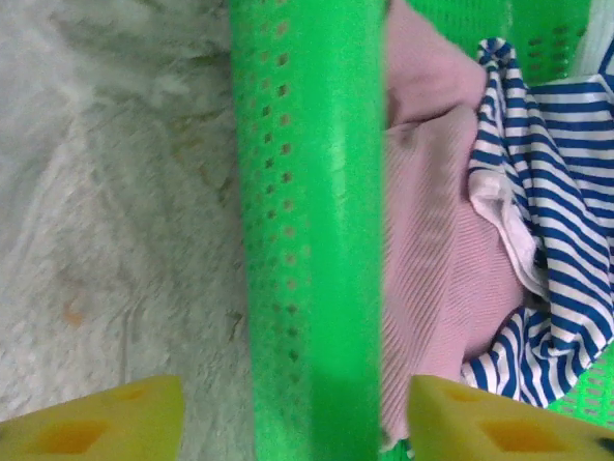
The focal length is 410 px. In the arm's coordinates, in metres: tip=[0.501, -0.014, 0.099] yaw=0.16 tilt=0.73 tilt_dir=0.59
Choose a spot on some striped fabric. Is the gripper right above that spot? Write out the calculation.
Striped fabric: at (542, 166)
Spot straight below the gripper: (293, 397)
Error right in the picture ≈ 0.170 m
Error up in the picture ≈ 0.055 m
Picture right, in the arm's axes = (cos(yaw), sin(yaw)) = (cos(0.16), sin(0.16)) = (0.987, 0.159)
Picture up, in the arm's axes = (-sin(yaw), cos(yaw)) = (-0.159, 0.987)
Move = error right × picture right + error up × picture up = 0.170 × (0.987, 0.159) + 0.055 × (-0.159, 0.987) = (0.159, 0.081) m
Target = tip + move = (0.501, -0.014) + (0.159, 0.081) = (0.660, 0.067) m
Distance to move = √(0.159² + 0.081²) = 0.178 m
Lined up (within 0.02 m)? 0.178 ≥ 0.02, so no
